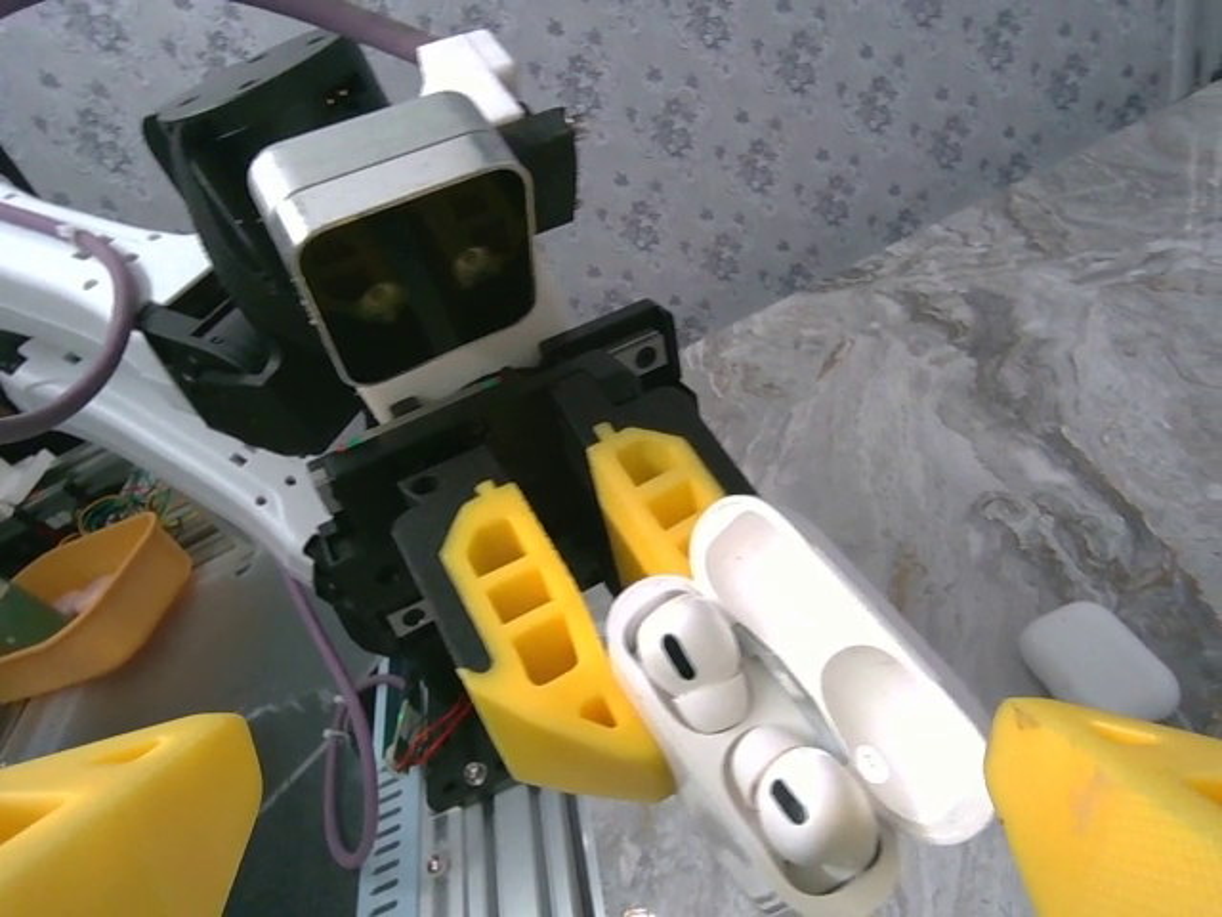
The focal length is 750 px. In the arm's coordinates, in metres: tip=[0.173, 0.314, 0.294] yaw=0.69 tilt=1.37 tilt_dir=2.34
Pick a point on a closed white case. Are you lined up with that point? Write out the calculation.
Closed white case: at (1098, 660)
Spot straight below the gripper: (706, 853)
Gap right in the picture ≈ 0.123 m
Gap up in the picture ≈ 0.149 m
Picture right, in the arm's axes = (cos(yaw), sin(yaw)) = (cos(0.69), sin(0.69)) = (0.771, 0.637)
Picture up, in the arm's axes = (-sin(yaw), cos(yaw)) = (-0.637, 0.771)
Move = gap right × picture right + gap up × picture up = 0.123 × (0.771, 0.637) + 0.149 × (-0.637, 0.771) = (0.000, 0.193) m
Goal = tip + move = (0.173, 0.314) + (0.000, 0.193) = (0.173, 0.507) m
Distance to move = √(0.000² + 0.193²) = 0.193 m
Lined up (within 0.02 m)? 0.193 ≥ 0.02, so no
